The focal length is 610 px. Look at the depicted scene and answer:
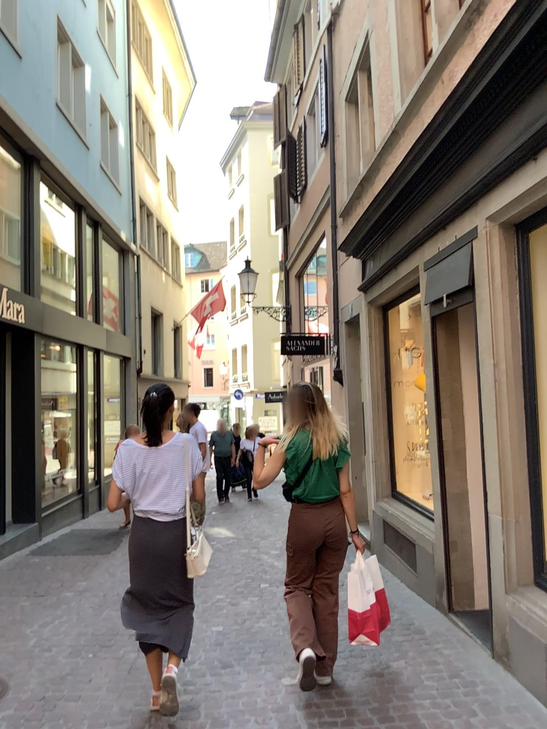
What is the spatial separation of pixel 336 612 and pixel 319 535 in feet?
1.54

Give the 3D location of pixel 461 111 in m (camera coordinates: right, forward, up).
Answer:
(1.04, 3.38, 1.40)

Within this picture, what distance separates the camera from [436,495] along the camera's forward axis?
451 centimetres

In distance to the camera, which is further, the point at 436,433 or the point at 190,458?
the point at 436,433

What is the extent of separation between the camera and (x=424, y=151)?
12.7ft

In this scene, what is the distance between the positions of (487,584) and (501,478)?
36.0 inches

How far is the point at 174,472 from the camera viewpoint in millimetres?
3113

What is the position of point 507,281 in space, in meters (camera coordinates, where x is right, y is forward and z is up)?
(1.29, 3.37, 0.45)

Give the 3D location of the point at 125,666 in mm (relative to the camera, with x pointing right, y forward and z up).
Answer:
(-892, 3631, -1818)

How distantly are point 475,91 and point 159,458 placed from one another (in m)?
2.51

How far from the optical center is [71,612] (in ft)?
15.4

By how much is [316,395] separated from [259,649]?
1.74 metres

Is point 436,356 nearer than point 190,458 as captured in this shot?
No

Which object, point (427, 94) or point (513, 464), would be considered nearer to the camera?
point (513, 464)

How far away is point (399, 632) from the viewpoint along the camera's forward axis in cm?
404

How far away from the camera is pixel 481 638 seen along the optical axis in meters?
3.84

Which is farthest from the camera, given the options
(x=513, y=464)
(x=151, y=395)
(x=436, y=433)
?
(x=436, y=433)

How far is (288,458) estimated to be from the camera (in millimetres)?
3293

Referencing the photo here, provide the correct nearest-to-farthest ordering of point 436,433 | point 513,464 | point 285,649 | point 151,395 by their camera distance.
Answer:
point 151,395, point 513,464, point 285,649, point 436,433

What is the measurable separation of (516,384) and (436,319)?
1248 mm

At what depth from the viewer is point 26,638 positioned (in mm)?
4195

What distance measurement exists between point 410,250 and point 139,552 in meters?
3.11

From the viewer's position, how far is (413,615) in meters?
4.39
